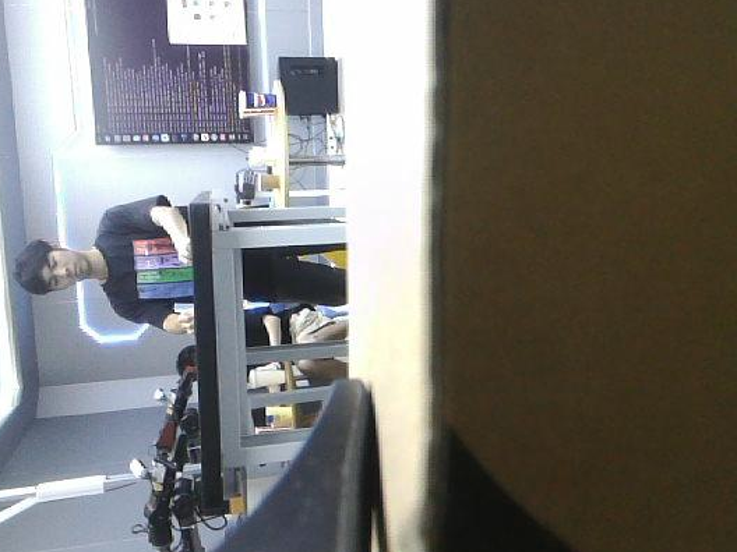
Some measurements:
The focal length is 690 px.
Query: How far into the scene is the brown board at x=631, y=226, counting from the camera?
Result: 0.08m
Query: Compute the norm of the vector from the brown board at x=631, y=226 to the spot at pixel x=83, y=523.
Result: 4.74m
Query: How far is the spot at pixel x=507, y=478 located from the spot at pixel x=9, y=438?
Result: 5.84m
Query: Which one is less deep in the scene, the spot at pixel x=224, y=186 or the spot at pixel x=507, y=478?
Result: the spot at pixel x=507, y=478
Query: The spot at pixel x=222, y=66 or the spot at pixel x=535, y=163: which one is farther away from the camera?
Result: the spot at pixel x=222, y=66
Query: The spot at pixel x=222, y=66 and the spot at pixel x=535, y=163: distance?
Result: 5.74m
